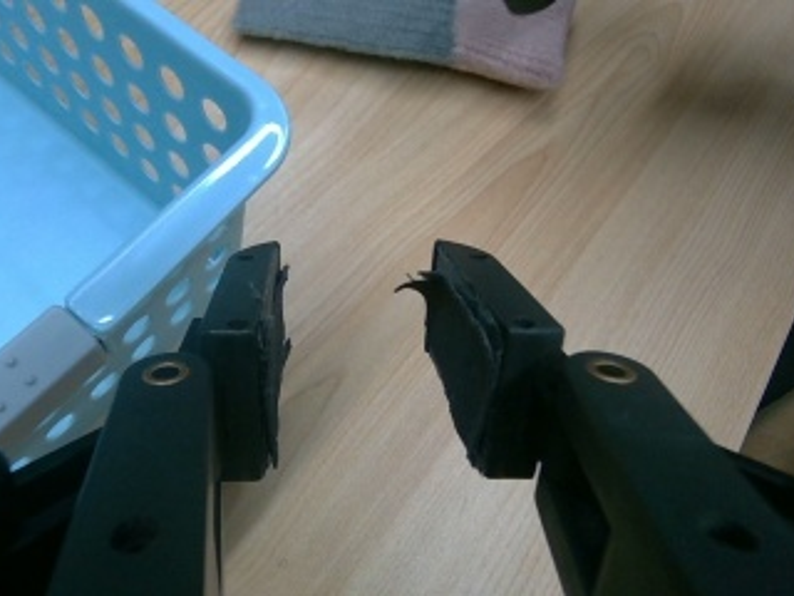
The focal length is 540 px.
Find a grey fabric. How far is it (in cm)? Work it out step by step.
Position in the image: (388, 28)
Opposite edges: (241, 32), (452, 32)
Size in pixels = 452 - 241 = 211 px
Real size ≈ 9.5 cm
Depth = focal length · real size / size in pixels = 540 · 9.5 / 211 = 24.3 cm
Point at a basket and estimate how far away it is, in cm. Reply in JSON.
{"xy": [40, 142], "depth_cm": 20.4}
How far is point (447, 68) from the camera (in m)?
0.26
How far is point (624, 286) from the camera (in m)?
0.21
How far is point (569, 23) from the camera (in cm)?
25.9
